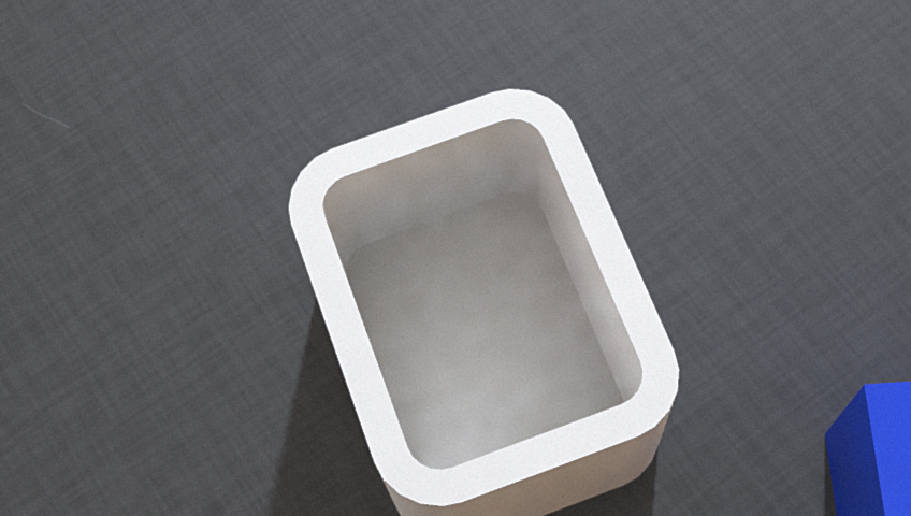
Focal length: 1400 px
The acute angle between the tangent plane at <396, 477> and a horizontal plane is 0 deg.
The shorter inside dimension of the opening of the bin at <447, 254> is 5.9 cm.
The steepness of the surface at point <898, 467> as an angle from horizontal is 0 deg.
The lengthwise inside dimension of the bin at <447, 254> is 8.1 cm.
